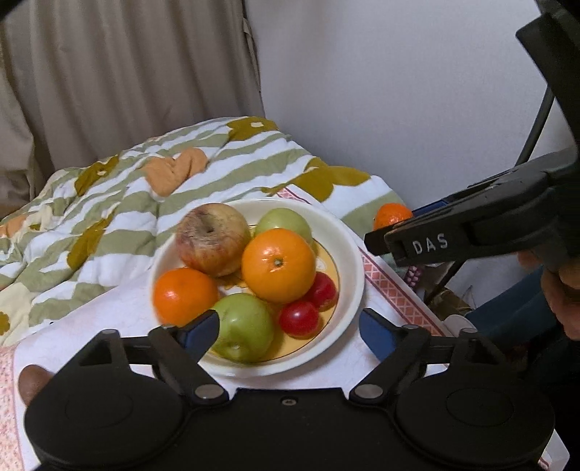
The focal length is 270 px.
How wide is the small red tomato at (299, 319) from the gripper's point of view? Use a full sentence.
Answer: To fit around the small red tomato at (299, 319), the fingers should spread 0.032 m.
